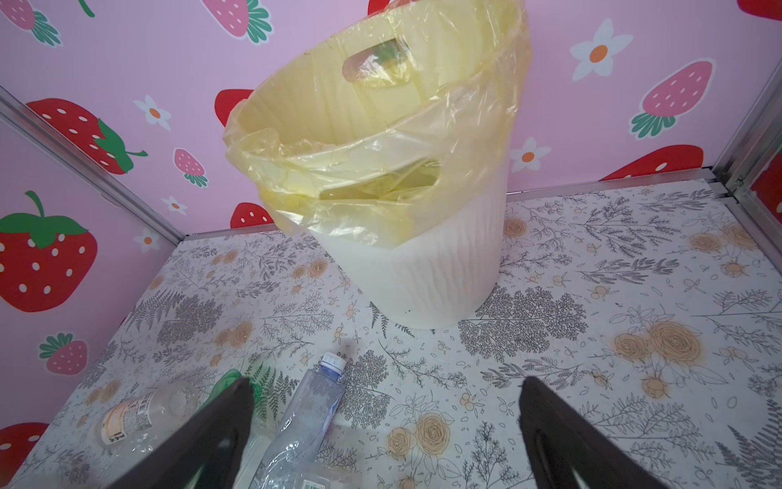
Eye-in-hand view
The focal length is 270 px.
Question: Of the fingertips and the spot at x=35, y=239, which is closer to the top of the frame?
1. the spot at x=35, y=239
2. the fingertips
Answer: 1.

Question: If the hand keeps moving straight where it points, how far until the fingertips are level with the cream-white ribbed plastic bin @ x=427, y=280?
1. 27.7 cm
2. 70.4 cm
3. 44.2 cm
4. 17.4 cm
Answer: 4.

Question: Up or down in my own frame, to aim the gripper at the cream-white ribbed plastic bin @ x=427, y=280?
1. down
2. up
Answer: 1.

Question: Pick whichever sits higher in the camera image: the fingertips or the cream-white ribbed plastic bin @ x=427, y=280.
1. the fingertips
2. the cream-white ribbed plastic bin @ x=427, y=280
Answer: 2.

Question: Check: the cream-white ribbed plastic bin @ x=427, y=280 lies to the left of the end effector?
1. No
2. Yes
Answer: 1.

